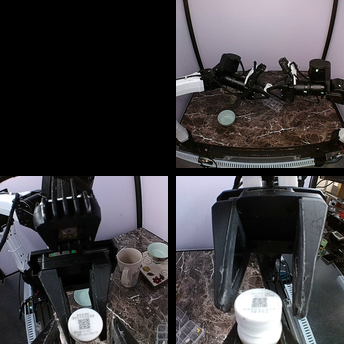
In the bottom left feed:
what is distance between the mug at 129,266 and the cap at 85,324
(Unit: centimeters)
approx 36 centimeters
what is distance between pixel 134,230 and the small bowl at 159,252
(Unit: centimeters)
approx 32 centimeters
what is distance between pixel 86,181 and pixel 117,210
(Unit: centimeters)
approx 70 centimeters
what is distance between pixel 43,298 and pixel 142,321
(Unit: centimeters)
approx 41 centimeters
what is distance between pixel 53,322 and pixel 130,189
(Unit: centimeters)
approx 87 centimeters
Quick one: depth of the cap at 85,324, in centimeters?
Its depth is about 8 centimeters.
